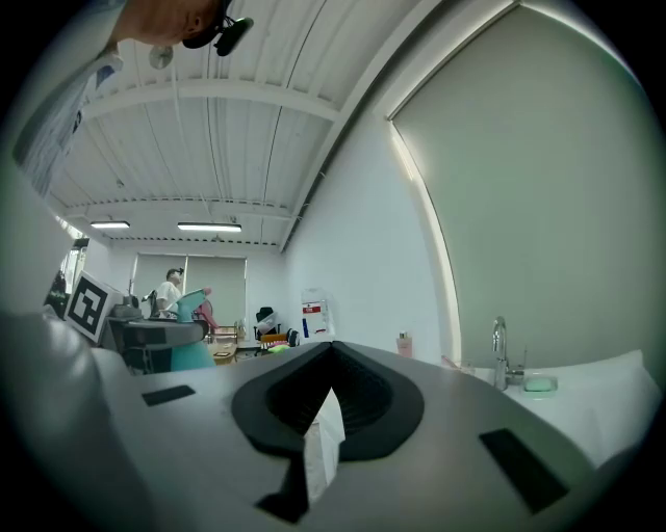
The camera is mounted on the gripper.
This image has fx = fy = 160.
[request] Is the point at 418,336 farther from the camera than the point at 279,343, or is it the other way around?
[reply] The point at 279,343
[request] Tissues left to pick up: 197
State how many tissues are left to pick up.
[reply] There are 197 tissues left to pick up.
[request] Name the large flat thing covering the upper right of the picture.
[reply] A window blind
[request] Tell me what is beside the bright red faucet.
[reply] The faucet is silver, not red; a greenish soap dish is beside it.
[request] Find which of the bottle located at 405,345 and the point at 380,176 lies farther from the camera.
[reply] The point at 380,176
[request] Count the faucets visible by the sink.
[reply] There is one faucet.
